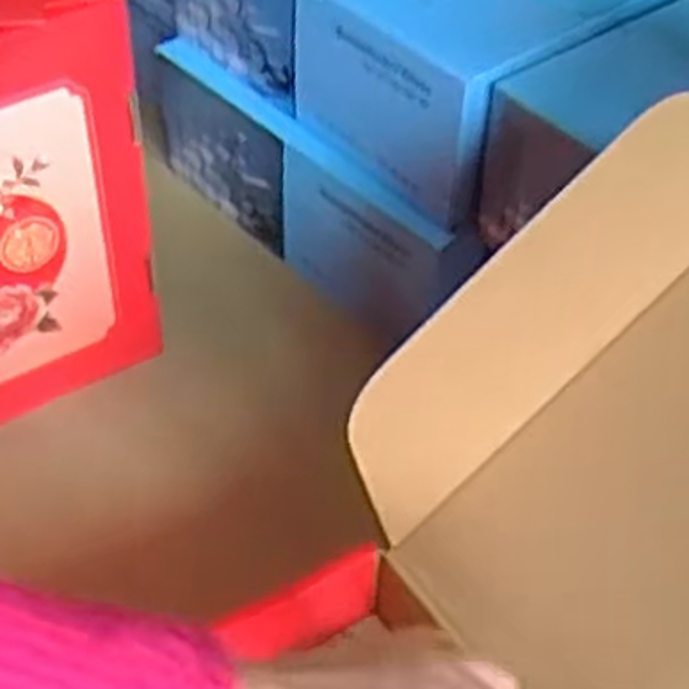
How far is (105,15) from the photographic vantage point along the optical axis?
58.4cm

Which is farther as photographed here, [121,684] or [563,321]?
[563,321]

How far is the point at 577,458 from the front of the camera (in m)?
0.560

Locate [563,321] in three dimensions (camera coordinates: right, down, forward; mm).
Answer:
(101, -11, 555)

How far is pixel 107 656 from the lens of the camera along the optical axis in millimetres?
368

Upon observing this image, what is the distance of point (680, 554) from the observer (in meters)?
0.540

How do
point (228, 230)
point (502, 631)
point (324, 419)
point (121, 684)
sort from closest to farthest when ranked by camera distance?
point (121, 684), point (502, 631), point (324, 419), point (228, 230)

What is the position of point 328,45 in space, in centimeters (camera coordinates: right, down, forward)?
(-1.0, -18.3, 71.6)

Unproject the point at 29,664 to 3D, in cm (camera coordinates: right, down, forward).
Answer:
(-9.6, 9.8, 35.4)

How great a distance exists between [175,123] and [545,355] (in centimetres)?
41.1

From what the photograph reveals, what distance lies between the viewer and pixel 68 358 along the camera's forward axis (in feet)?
2.409

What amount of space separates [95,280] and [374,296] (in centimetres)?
18.4

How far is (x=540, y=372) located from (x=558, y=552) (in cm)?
8.4

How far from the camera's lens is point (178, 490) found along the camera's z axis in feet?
2.412

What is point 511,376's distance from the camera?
0.573 metres

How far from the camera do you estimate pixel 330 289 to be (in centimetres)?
80.6

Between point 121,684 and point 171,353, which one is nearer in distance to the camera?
point 121,684

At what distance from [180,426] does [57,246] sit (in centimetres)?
15.3

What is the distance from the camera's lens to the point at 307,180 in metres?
0.782

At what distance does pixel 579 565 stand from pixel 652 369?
0.317 feet

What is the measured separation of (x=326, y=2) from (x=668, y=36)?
0.641ft

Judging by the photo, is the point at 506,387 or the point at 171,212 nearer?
the point at 506,387

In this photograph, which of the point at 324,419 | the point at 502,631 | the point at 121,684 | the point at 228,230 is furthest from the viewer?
the point at 228,230
